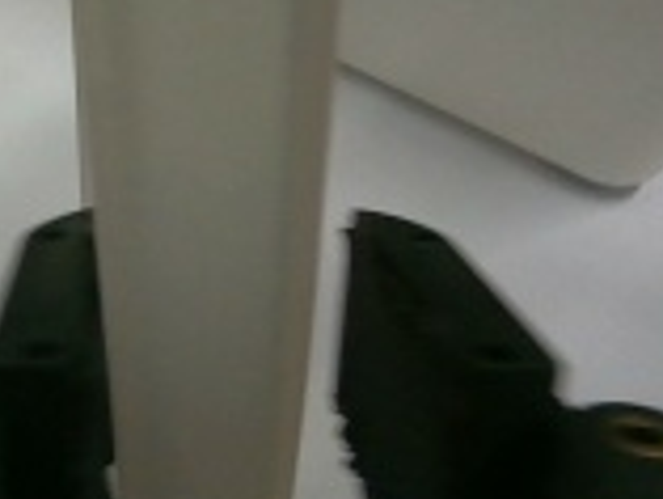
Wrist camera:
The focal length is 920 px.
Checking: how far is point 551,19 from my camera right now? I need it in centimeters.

28.2

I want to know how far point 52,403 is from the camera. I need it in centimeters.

7.5

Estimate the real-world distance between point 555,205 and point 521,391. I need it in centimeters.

23.7

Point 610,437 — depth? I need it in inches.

3.0

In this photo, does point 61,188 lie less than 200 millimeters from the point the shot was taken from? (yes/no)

No.

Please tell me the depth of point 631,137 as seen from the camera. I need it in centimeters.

29.4

